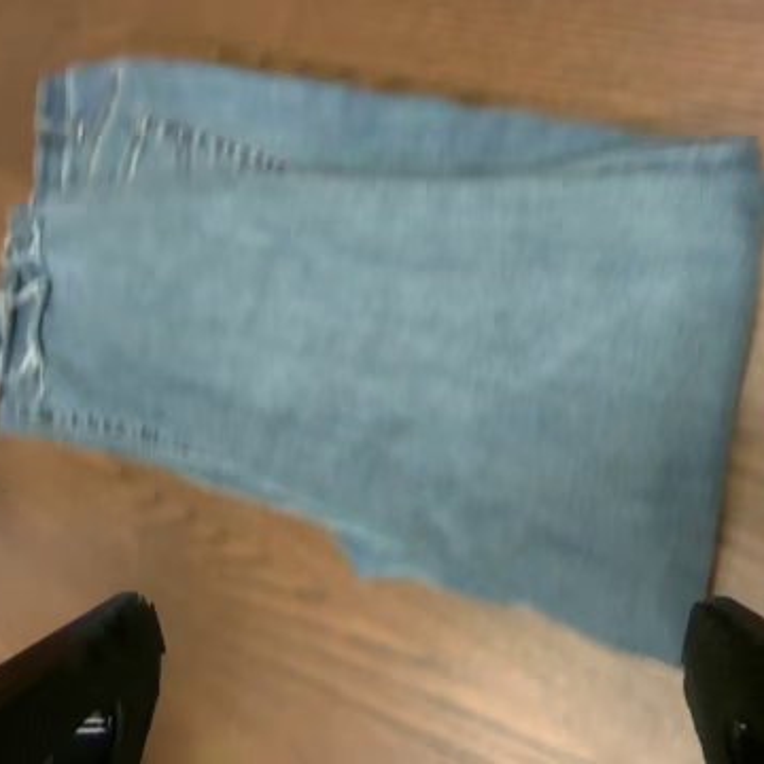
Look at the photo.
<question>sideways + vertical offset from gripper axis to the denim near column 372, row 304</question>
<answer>left by 2.8 cm; down by 4.6 cm</answer>
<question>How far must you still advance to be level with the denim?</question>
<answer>28.2 cm</answer>
